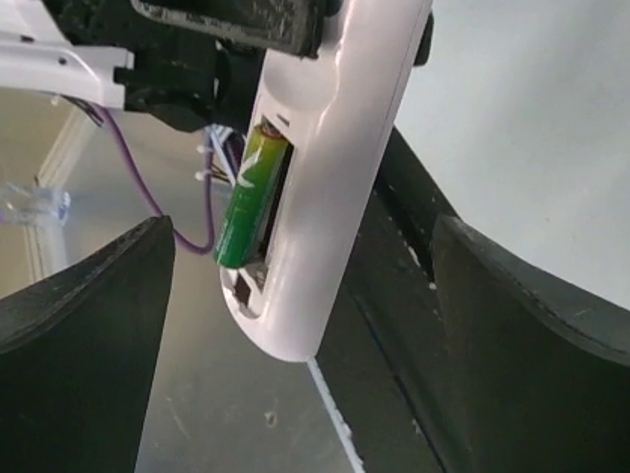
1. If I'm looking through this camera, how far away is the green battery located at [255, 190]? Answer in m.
Maybe 0.158 m.
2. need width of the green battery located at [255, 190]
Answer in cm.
My estimate is 1.1 cm.
